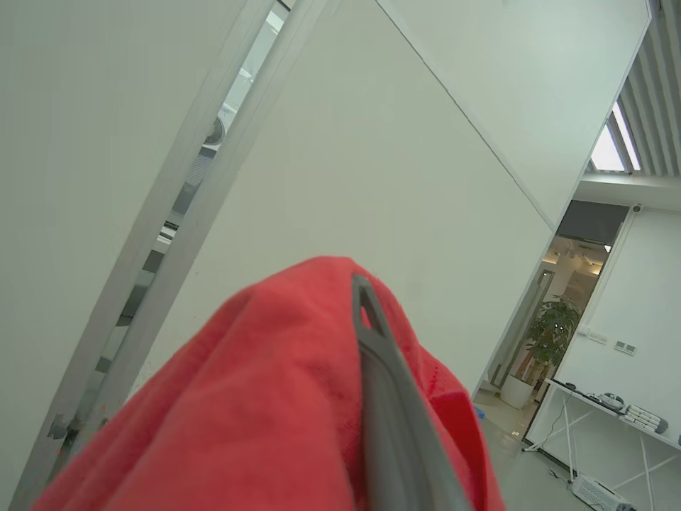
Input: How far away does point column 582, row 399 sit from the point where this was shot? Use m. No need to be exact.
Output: 2.94 metres or so.
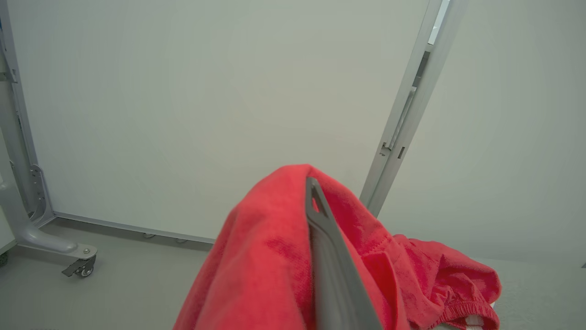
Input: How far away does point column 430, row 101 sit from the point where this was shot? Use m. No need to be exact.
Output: 0.57 metres or so.
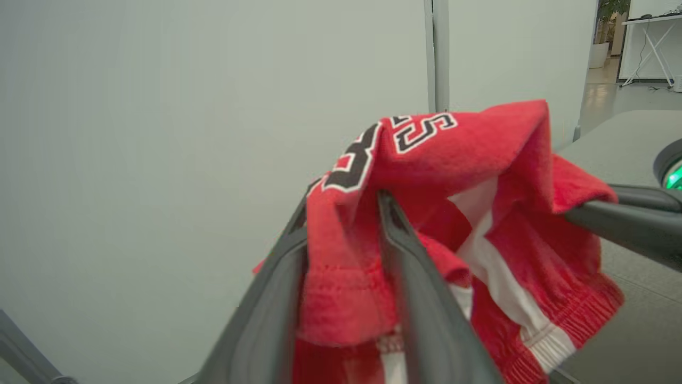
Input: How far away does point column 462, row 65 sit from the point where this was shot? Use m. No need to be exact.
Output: 0.74 metres or so.
